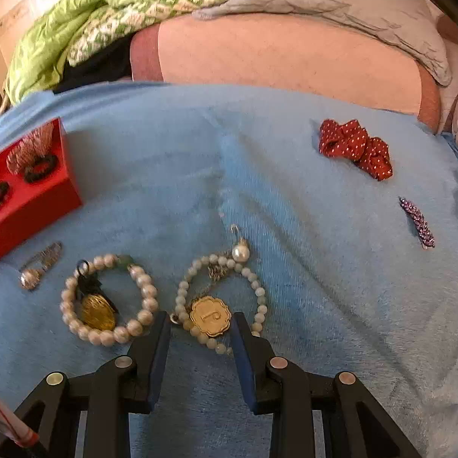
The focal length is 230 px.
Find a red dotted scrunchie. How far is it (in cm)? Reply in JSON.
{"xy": [355, 148], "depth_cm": 17.2}
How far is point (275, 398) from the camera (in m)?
0.064
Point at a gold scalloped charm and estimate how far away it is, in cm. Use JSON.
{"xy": [210, 317], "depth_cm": 13.1}
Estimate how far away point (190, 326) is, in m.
0.128
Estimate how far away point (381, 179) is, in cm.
17.4
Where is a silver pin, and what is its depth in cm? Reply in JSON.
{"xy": [40, 262], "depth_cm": 16.7}
